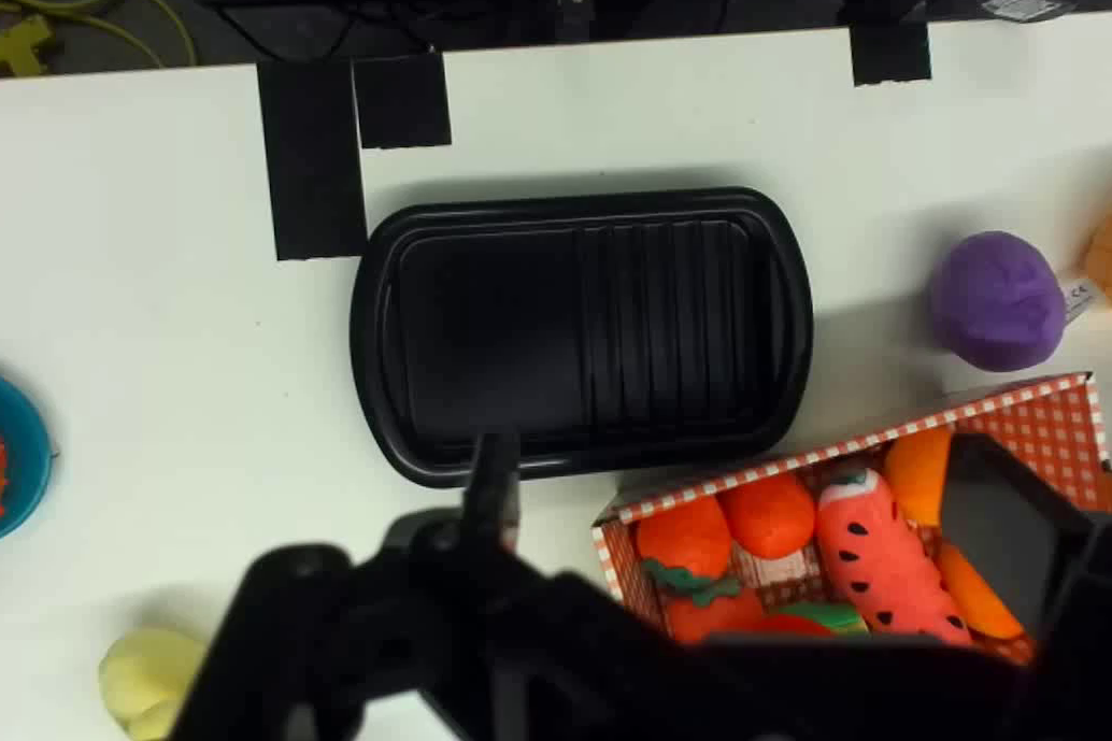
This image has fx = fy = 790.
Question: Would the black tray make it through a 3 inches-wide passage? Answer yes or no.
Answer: no

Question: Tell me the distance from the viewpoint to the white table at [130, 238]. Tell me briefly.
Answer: Roughly 16.8 inches.

